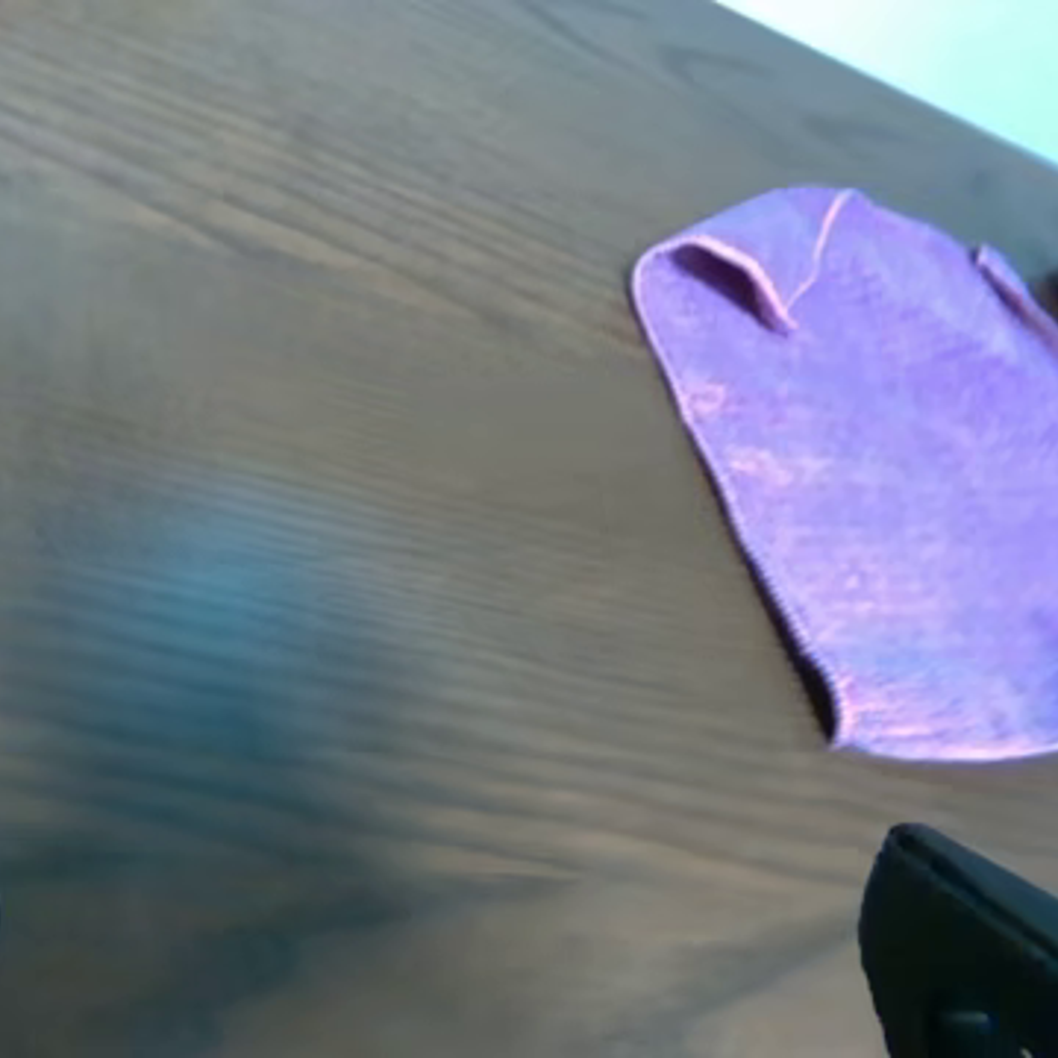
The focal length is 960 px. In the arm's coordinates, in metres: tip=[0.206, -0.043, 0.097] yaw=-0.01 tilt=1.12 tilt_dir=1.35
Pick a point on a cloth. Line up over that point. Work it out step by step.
Cloth: at (1041, 562)
Going straight down, the gripper lands at: (170, 1024)
Gap right in the image: about 0.325 m
Gap up in the image: about 0.190 m
Image right, in the arm's axes = (cos(yaw), sin(yaw)) = (cos(-0.01), sin(-0.01)) = (1.000, -0.010)
Image up, in the arm's axes = (-sin(yaw), cos(yaw)) = (0.010, 1.000)
Move = gap right * image right + gap up * image up = 0.325 * (1.000, -0.010) + 0.190 * (0.010, 1.000) = (0.327, 0.187) m
Target = tip + move = (0.206, -0.043) + (0.327, 0.187) = (0.533, 0.144) m
Length of the move = sqrt(0.327^2 + 0.187^2) = 0.377 m
Lined up already (within 0.02 m)? 0.377 >= 0.02, so no
